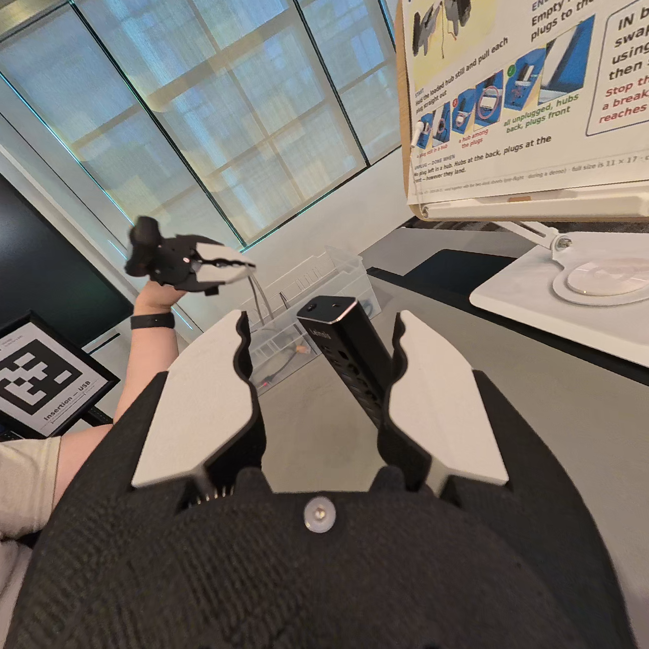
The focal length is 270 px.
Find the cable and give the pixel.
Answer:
[257,303]

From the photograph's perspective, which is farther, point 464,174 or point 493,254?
point 493,254

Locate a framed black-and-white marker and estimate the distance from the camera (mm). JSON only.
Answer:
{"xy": [35, 372], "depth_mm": 756}

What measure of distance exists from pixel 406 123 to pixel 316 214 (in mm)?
2676

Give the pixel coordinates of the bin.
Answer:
[344,260]

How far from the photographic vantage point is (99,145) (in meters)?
2.239

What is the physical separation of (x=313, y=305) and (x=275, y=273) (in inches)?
110.18

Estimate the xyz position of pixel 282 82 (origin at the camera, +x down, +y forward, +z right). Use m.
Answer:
(-2.175, 2.452, -0.379)

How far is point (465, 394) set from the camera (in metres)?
0.080

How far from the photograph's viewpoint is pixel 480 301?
0.347m

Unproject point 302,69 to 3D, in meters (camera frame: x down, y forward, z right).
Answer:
(-2.306, 2.465, -0.197)

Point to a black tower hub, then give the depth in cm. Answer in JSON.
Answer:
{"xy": [347, 344], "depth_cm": 16.1}

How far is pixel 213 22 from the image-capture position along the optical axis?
7.210 ft

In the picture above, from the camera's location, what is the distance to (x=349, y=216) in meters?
2.931

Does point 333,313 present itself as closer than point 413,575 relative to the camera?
No

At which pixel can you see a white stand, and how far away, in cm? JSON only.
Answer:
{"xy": [526, 291], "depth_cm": 32.0}

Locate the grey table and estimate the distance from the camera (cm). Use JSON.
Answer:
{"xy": [526, 404], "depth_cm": 22.7}

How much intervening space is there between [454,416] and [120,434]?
87 mm

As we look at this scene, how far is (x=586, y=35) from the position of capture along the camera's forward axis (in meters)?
0.151

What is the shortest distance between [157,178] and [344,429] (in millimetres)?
2952

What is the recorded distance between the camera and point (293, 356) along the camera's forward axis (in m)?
0.447

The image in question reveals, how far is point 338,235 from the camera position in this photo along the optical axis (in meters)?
2.960
